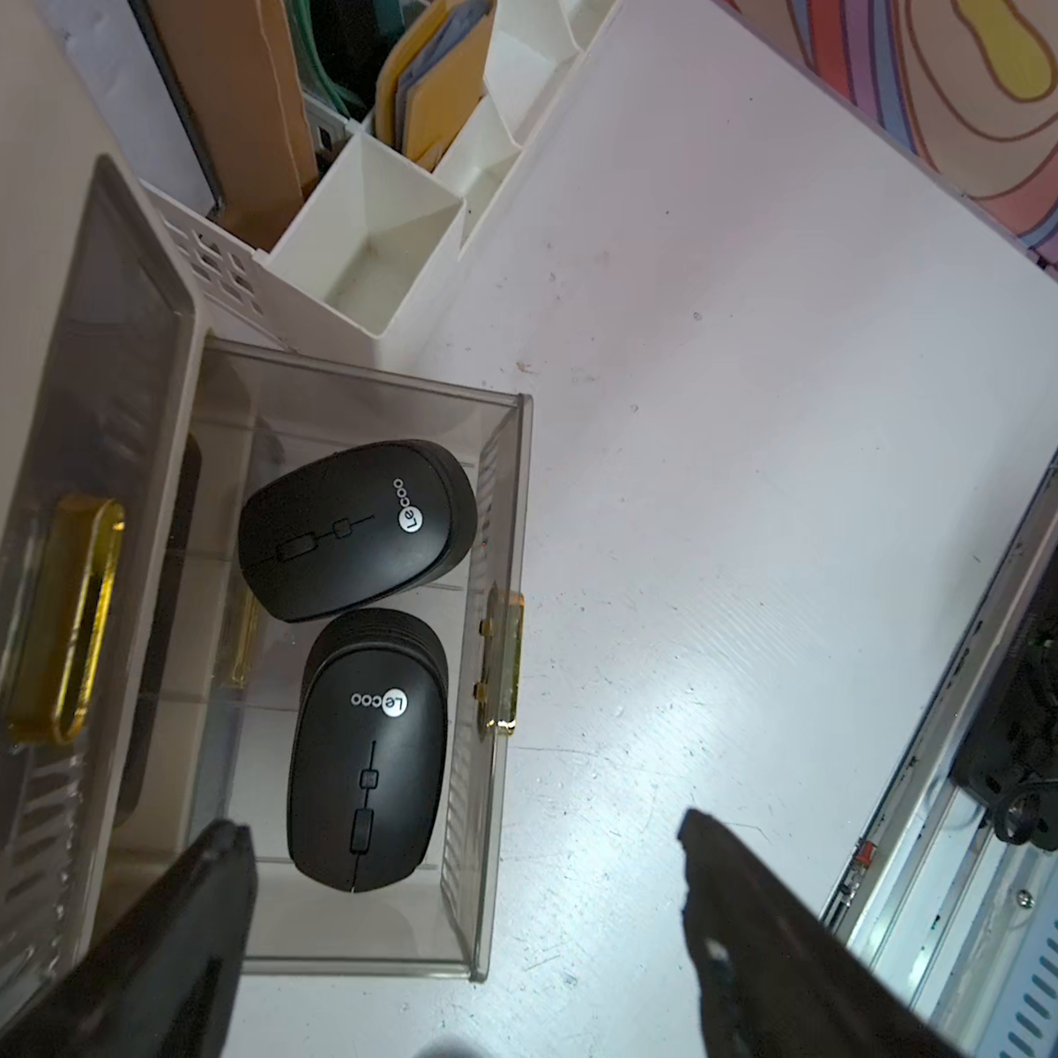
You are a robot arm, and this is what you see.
Operator: To check whether a tray fits between them, you run a ruler from the black mouse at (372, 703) toward the gold handle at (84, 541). Which way in the picture does it point, left or right?
Options: left | right
Robot: left
Operator: To line the gold handle up vertically with the black mouse in the picture, must the gold handle slide to the left?
Options: no | yes
Robot: no
Operator: When carrying the black mouse past obstacles, does the arm need less clearance than with the gold handle?
Options: yes | no
Robot: no
Operator: Would the gold handle take up more room on the table than the black mouse?
Options: no | yes
Robot: no
Operator: If a level laser beam moves upward across the image from its bottom, which of the black mouse or the gold handle does it cross first?
Options: the black mouse | the gold handle
Robot: the black mouse
